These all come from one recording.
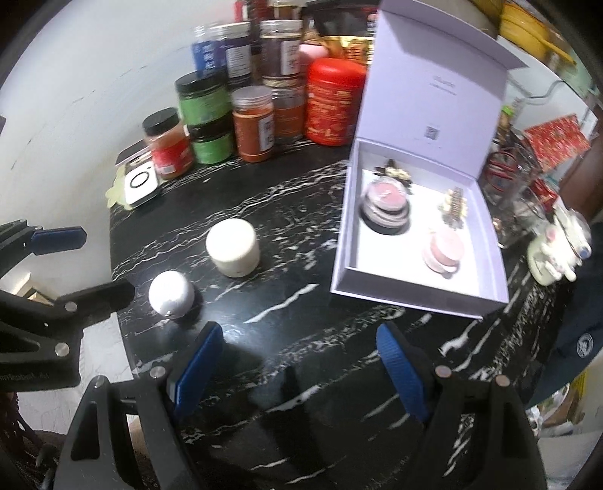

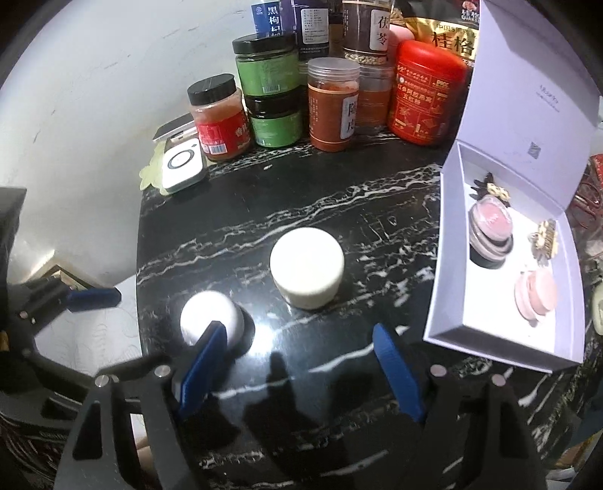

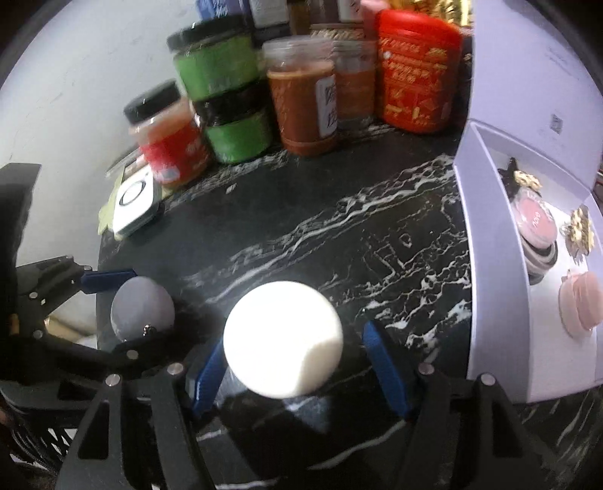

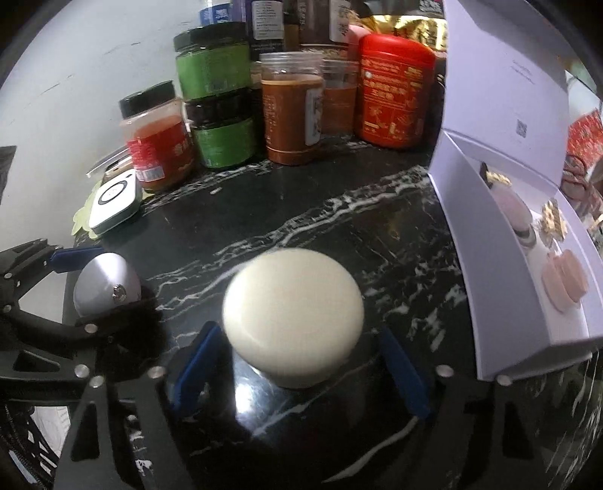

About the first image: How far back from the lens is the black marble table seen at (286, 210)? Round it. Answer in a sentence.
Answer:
The distance between the camera and the black marble table seen at (286, 210) comes out to 31 centimeters.
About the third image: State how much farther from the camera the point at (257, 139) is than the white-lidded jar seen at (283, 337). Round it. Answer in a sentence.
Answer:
The extra depth of the point at (257, 139) over the white-lidded jar seen at (283, 337) is 12 centimeters.
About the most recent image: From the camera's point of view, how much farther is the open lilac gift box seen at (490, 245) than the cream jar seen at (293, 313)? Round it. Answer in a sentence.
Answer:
Relative to the camera, the open lilac gift box seen at (490, 245) is deeper than the cream jar seen at (293, 313) by 3 centimeters.
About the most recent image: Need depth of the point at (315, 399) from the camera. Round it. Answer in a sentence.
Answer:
The camera is separated from the point at (315, 399) by 10 centimeters.
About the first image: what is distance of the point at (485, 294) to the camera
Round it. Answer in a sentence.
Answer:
The point at (485, 294) appears at a camera distance of 24 centimeters.
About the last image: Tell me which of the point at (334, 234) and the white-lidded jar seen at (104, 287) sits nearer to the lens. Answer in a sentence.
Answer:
Depth-wise, of the point at (334, 234) and the white-lidded jar seen at (104, 287), the nearer is the white-lidded jar seen at (104, 287).
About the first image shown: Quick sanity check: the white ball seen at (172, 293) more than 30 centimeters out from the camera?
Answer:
No
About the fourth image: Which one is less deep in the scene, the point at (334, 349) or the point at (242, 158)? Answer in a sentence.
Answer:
Between the point at (242, 158) and the point at (334, 349), the nearer to the camera turns out to be the point at (334, 349).
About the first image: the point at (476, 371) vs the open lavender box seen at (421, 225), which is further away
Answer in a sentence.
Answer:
For the point at (476, 371) versus the open lavender box seen at (421, 225), the deeper object is the open lavender box seen at (421, 225).
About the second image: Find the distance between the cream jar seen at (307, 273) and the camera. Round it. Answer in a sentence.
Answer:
The z-distance from the camera to the cream jar seen at (307, 273) is 16 centimeters.
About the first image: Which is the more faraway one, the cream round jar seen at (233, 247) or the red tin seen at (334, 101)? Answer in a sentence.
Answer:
Looking at the cream round jar seen at (233, 247) and the red tin seen at (334, 101), the one further back is the red tin.
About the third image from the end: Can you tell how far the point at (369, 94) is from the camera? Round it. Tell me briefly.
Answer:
The point at (369, 94) sits 24 centimeters from the camera.
